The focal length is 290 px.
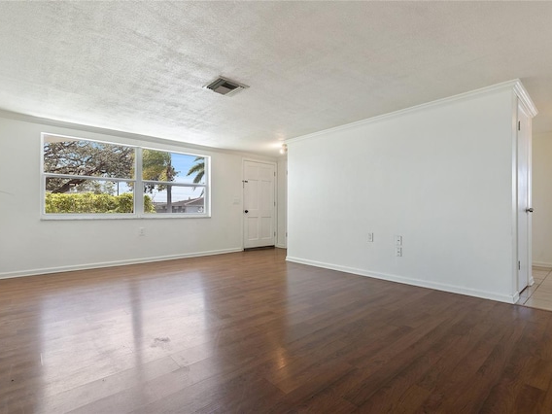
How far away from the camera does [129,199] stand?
5.34 metres

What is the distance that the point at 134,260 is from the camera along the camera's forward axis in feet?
17.3

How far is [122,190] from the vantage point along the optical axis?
5.27 m

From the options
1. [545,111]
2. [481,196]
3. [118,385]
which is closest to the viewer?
[118,385]

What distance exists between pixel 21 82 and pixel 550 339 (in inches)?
213

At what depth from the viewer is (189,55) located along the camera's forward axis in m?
2.48

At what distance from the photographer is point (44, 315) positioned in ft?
8.96

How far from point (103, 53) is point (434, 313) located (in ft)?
12.5

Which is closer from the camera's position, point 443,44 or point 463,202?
point 443,44

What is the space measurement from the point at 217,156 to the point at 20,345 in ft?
16.1

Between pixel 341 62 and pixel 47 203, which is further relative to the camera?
pixel 47 203

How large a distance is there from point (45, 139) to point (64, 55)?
2689mm

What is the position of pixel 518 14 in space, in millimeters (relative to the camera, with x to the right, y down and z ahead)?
(1650, -1311, 1912)

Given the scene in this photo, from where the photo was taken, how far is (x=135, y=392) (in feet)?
5.17

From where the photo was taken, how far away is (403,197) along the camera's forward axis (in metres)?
3.89

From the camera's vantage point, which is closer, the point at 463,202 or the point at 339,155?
the point at 463,202

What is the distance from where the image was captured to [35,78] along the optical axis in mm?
2954

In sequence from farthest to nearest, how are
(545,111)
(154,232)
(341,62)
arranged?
(154,232), (545,111), (341,62)

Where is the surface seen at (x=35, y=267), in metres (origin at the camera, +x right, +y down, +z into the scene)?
(-3.62, 0.91, 4.36)

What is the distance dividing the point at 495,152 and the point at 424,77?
117cm

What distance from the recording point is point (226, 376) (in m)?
1.71

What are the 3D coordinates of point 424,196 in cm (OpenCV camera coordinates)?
(193, -13, 368)

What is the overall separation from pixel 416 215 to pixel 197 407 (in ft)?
11.0
